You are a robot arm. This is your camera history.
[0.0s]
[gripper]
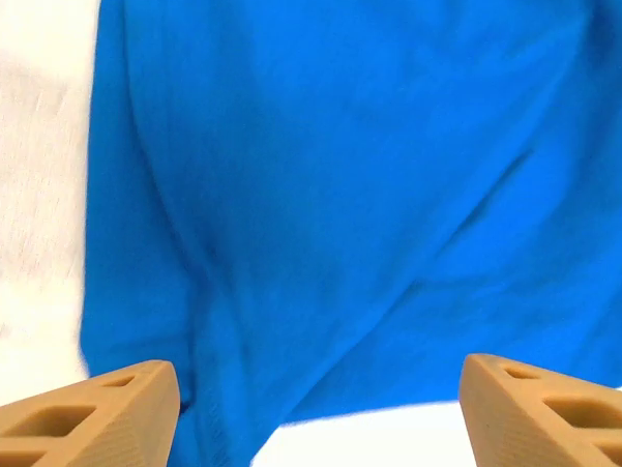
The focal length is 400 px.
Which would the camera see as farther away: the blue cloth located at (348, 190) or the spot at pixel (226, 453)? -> blue cloth located at (348, 190)
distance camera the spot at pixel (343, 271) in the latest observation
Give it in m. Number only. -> 0.204
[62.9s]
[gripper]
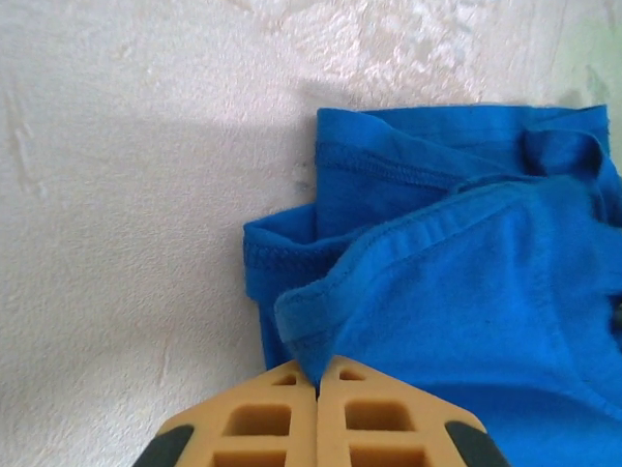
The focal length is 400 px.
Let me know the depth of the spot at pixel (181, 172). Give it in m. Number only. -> 0.114
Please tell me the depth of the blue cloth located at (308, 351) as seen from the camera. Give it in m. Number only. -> 0.083
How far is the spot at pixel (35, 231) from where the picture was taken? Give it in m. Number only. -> 0.095
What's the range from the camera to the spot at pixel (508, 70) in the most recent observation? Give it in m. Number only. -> 0.203
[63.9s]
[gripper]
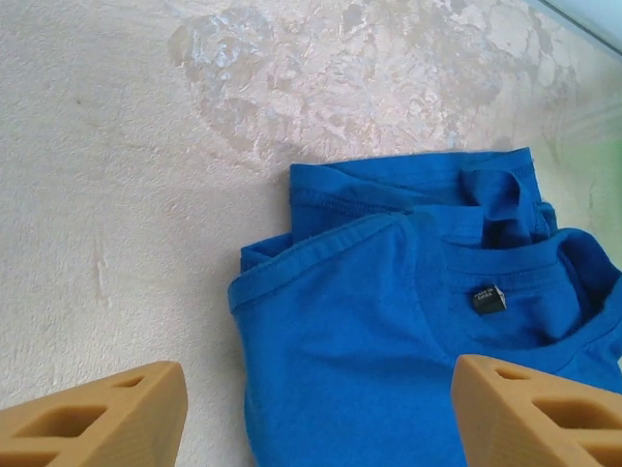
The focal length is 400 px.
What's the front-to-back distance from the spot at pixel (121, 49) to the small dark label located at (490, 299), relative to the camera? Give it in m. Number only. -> 0.066
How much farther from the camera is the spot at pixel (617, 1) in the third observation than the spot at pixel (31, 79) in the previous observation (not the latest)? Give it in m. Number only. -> 0.409
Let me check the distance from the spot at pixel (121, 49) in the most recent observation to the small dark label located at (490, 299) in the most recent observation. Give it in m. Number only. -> 0.216
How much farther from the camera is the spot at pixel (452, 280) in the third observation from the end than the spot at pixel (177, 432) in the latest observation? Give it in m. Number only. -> 0.124
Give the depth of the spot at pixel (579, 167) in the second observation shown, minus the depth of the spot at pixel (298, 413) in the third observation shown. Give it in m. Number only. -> 0.047
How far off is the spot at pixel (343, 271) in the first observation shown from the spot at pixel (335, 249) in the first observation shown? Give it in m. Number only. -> 0.012
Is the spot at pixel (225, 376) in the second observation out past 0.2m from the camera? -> No.
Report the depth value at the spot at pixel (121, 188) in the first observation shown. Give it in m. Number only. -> 0.189
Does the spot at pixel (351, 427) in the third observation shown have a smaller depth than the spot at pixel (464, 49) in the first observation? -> Yes.
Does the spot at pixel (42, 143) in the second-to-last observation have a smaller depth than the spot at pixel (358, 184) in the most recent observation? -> Yes.
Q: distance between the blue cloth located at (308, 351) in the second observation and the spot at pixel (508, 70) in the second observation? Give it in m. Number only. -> 0.190
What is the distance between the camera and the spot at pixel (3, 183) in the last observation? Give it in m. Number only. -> 0.130
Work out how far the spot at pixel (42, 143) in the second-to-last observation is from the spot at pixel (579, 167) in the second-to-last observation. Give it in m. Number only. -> 0.219
